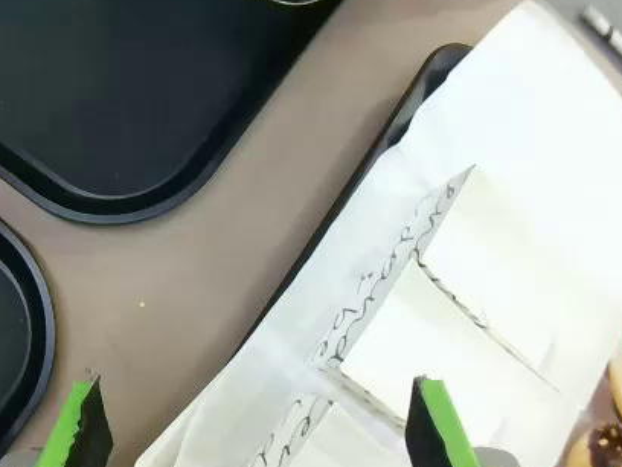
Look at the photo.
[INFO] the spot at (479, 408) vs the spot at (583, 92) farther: spot at (583, 92)
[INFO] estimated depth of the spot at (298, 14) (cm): 28.6
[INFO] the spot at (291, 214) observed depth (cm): 26.6
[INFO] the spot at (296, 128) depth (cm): 27.4
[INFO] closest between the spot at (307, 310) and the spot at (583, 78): spot at (307, 310)
